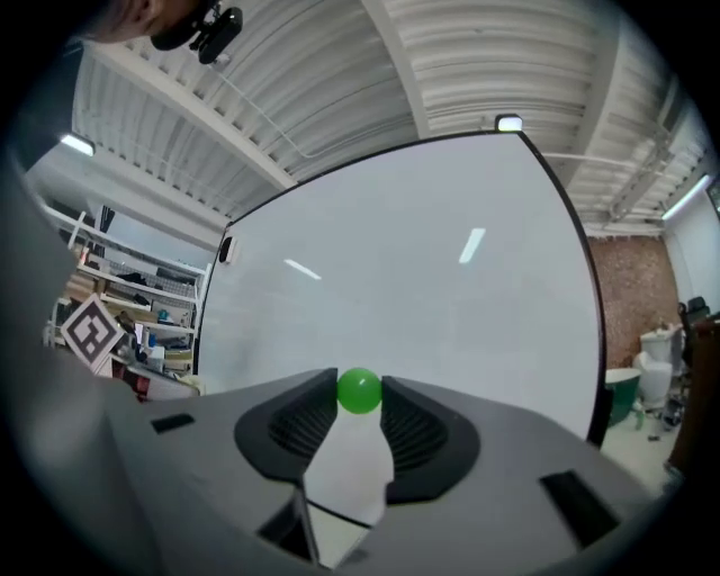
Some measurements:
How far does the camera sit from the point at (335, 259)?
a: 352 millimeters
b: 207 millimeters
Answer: a
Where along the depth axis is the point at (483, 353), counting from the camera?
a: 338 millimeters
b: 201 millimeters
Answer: b
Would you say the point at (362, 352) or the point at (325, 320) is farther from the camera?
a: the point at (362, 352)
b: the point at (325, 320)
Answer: b
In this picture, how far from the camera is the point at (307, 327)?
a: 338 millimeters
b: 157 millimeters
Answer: a
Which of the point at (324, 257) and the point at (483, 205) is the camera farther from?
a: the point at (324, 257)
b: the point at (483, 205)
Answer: a
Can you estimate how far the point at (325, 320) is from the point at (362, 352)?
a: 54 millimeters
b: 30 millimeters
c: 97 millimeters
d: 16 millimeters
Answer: c
